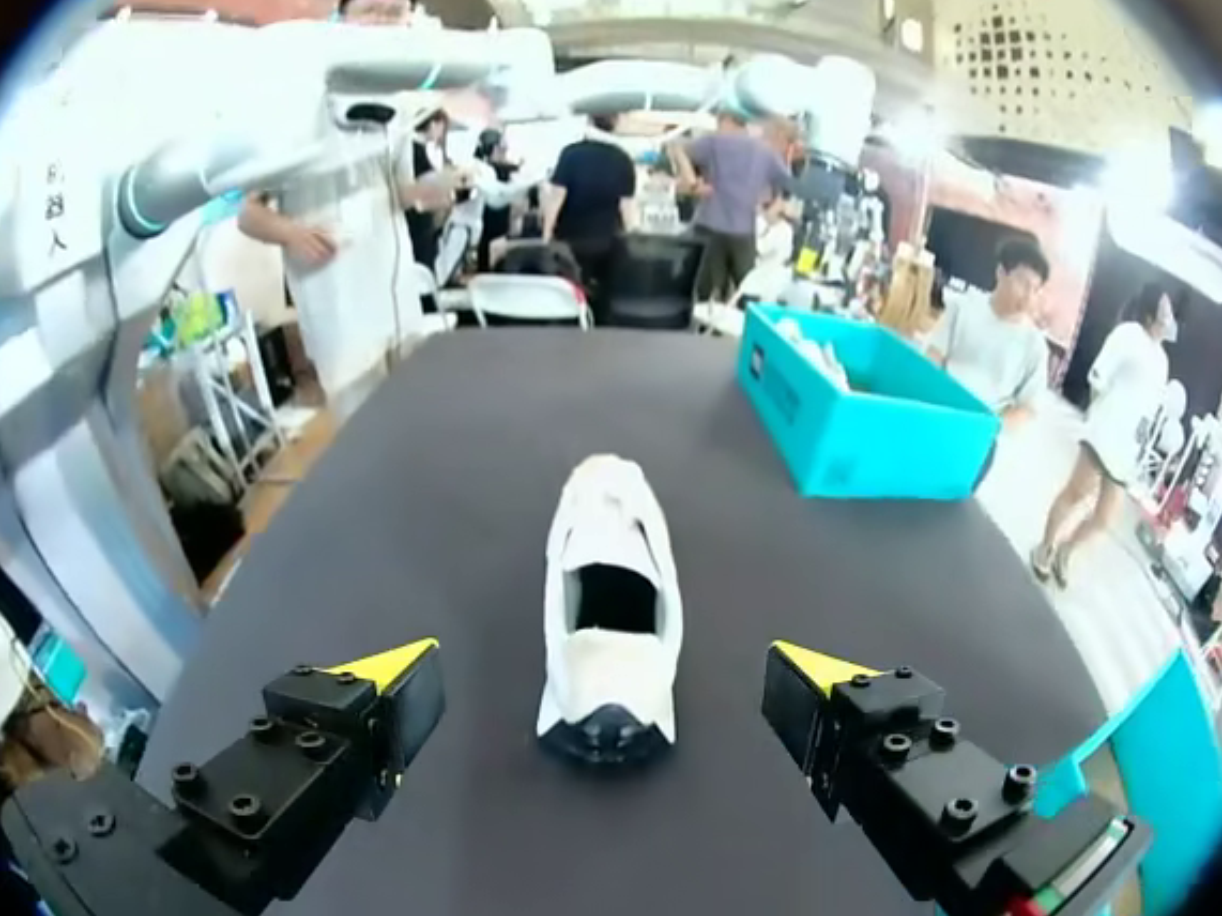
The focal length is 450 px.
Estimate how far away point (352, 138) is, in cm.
68.2
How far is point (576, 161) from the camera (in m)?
1.80
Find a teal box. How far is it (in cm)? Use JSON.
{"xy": [906, 435], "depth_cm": 45.5}
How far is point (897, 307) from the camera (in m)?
4.12
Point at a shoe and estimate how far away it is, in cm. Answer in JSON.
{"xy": [615, 709], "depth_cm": 22.0}
